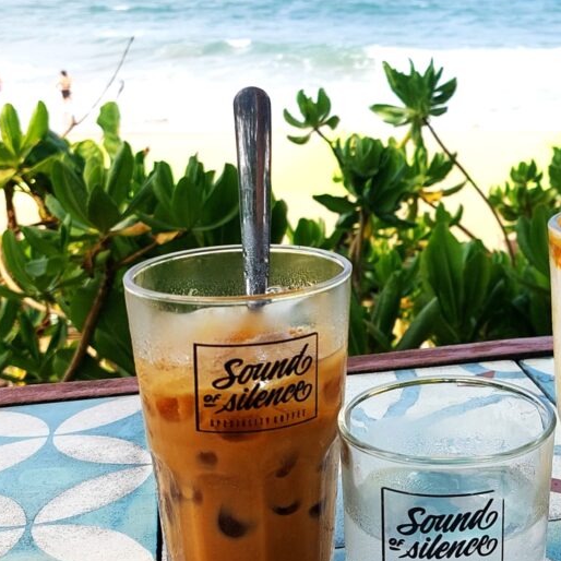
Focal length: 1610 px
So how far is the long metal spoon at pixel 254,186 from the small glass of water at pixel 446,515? It comes to 0.130 m.
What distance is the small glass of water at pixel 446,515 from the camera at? Depth: 0.536 m.
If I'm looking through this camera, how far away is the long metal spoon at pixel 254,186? It's 0.549 m away.
